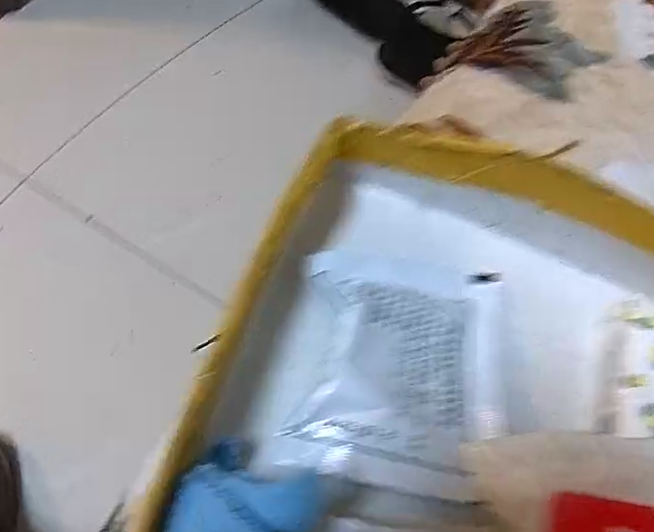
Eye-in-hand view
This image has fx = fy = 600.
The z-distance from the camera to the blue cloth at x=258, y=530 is 128 mm.
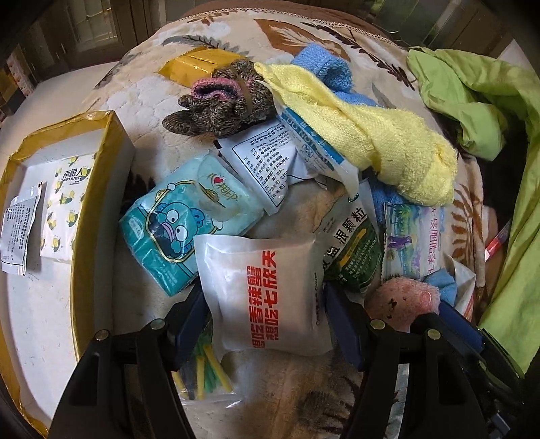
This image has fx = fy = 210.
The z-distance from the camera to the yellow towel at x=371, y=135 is 74 mm.
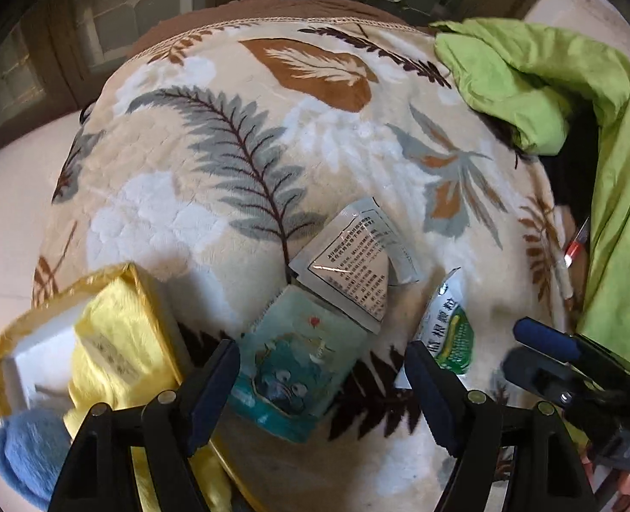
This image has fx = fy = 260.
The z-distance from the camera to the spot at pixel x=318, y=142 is 191 mm.
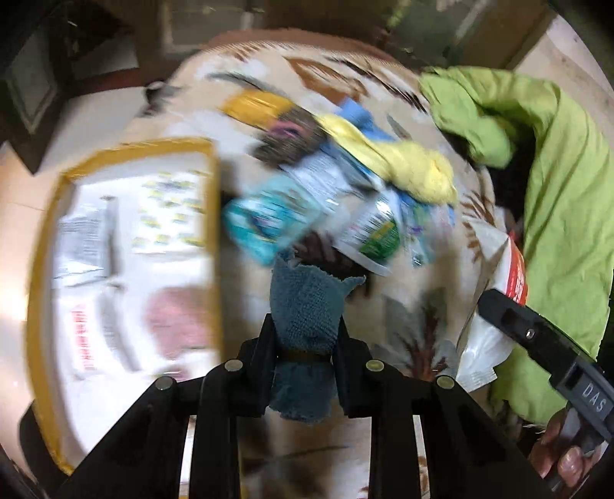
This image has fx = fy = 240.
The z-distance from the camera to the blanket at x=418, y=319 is 215 mm.
